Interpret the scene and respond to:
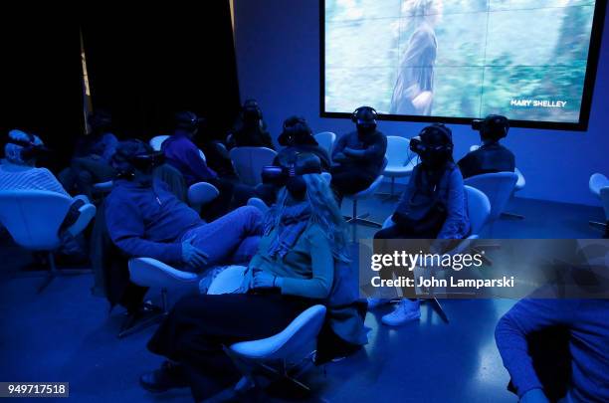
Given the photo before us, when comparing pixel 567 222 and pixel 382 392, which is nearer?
pixel 382 392

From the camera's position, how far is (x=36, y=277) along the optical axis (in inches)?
144

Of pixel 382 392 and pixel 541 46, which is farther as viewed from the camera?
pixel 541 46

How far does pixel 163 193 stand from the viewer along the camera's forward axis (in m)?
2.71

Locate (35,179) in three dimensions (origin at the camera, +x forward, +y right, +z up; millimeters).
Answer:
(3359, -1942, 158)

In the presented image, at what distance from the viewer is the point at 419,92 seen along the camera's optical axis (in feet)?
20.0

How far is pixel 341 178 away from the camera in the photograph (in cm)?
429

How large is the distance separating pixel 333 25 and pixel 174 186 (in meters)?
4.27

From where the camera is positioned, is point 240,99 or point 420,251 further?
point 240,99

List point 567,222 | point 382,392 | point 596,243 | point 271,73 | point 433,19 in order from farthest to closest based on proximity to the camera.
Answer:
point 271,73
point 433,19
point 567,222
point 382,392
point 596,243

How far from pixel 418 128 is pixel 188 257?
14.7 feet

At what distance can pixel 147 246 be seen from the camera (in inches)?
96.3

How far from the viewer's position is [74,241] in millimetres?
3768

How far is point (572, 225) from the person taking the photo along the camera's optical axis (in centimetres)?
469

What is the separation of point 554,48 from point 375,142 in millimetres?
2465

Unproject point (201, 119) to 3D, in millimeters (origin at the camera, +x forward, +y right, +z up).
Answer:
(4508, -997, 790)

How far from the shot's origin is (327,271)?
1.88 meters

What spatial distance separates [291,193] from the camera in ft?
6.51

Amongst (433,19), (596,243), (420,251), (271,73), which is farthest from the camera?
(271,73)

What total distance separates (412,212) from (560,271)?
1.68 meters

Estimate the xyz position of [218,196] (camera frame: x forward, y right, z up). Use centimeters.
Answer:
(414, -77, 4)

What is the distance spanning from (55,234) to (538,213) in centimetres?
470

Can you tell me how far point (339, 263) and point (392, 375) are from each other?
84 centimetres
